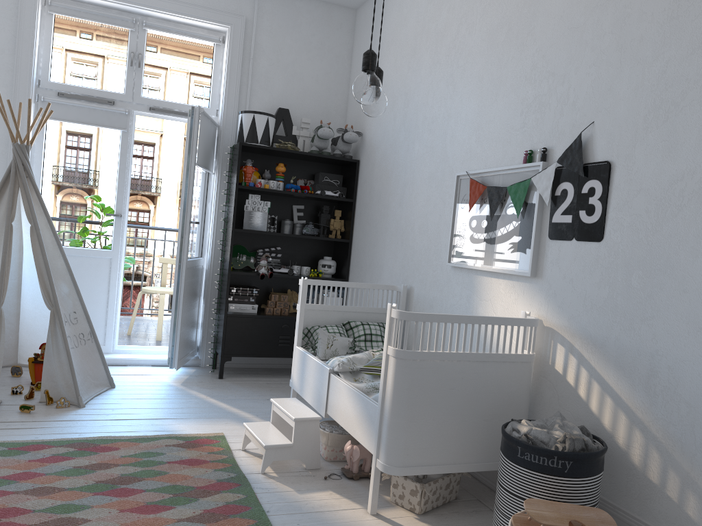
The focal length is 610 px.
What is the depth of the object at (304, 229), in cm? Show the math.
Edges: (282, 227), (328, 230)
Physical size ≈ 34.9 cm
Size in pixels = √((328 − 282)² + (230 − 227)²) = 46 px
Depth = focal length × physical size / size in pixels = 610 × 34.9 / 46 = 462.8 cm
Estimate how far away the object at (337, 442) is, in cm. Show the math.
Edges: (332, 420), (332, 461)
Physical size ≈ 20.5 cm
Size in pixels = 461 − 420 = 41 px
Depth = focal length × physical size / size in pixels = 610 × 20.5 / 41 = 305.0 cm
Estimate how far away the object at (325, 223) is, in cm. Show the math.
Edges: (328, 205), (321, 236)
Physical size ≈ 25.0 cm
Size in pixels = √((328 − 321)² + (236 − 205)²) = 32 px
Depth = focal length × physical size / size in pixels = 610 × 25.0 / 32 = 476.6 cm
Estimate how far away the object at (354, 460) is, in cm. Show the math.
Edges: (351, 440), (351, 479)
Physical size ≈ 17.5 cm
Size in pixels = 479 − 440 = 39 px
Depth = focal length × physical size / size in pixels = 610 × 17.5 / 39 = 273.7 cm
